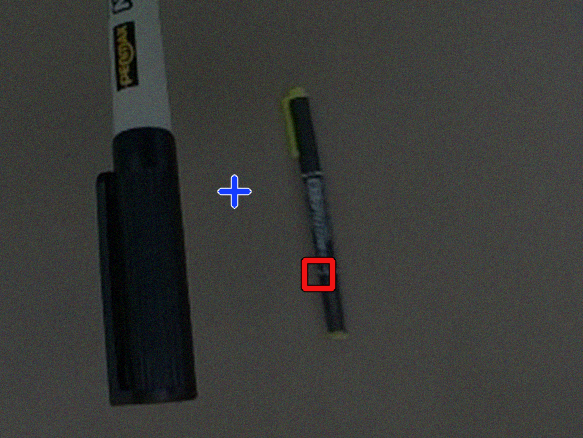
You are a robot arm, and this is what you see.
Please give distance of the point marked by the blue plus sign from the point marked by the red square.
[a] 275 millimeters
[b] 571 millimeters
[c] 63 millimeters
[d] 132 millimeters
[c]
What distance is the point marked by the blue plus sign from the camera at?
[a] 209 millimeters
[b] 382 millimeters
[b]
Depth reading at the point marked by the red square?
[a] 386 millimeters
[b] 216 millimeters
[a]
